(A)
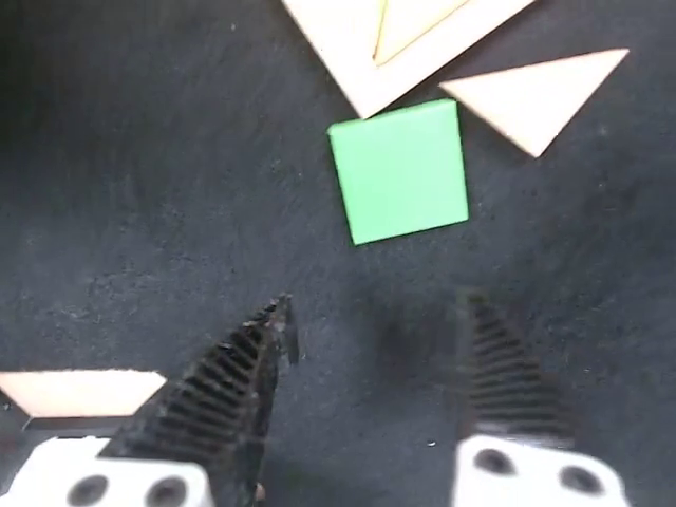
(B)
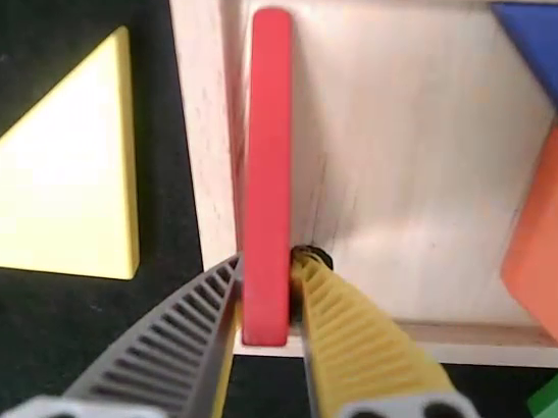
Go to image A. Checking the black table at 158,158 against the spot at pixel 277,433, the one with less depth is the black table at 158,158.
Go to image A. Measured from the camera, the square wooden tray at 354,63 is 137 mm away.
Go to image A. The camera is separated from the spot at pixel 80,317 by 170 mm.
